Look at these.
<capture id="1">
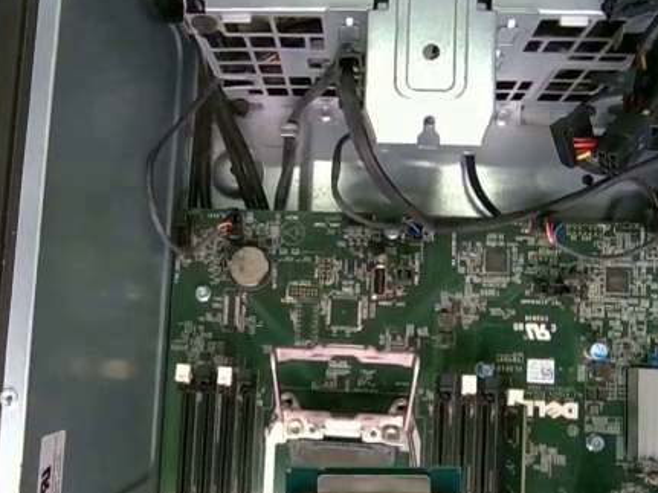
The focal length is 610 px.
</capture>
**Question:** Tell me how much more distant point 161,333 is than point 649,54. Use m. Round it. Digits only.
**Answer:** 0.06

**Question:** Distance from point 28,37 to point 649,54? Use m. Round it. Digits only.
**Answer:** 0.22

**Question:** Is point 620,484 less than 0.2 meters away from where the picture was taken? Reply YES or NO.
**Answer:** NO

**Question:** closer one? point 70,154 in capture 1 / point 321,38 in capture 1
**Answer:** point 70,154 in capture 1

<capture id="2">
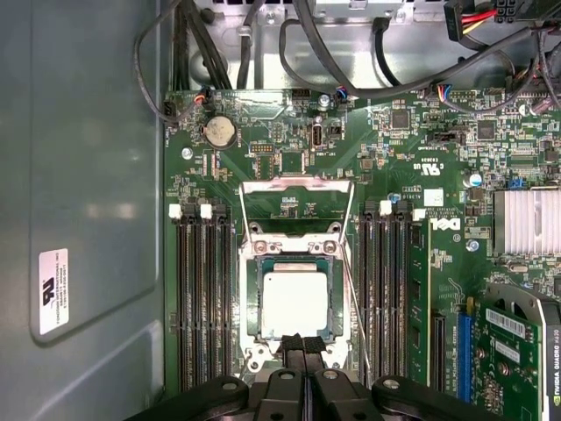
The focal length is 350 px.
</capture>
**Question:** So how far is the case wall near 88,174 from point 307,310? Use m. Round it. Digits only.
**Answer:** 0.15

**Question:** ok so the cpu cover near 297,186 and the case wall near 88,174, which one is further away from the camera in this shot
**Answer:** cpu cover

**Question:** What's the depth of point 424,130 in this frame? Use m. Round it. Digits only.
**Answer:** 0.24

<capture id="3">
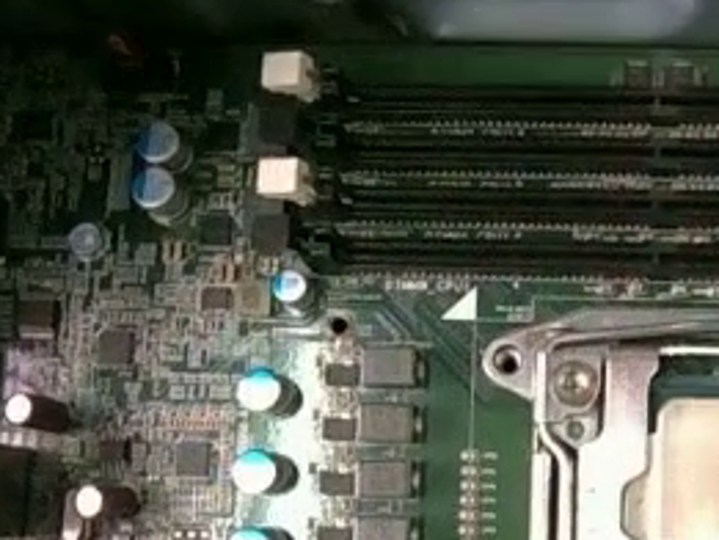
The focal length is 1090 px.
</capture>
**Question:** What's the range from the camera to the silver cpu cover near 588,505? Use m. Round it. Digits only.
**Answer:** 0.19

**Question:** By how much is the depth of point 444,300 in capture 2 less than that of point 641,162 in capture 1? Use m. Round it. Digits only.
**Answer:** 0.05

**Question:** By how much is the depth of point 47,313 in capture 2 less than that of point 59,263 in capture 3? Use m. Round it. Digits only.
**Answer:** 0.10

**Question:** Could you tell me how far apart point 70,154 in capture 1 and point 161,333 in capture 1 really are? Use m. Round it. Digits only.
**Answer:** 0.13

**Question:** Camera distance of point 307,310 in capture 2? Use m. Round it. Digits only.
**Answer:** 0.23

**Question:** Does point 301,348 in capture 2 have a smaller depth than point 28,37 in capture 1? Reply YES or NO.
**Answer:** YES

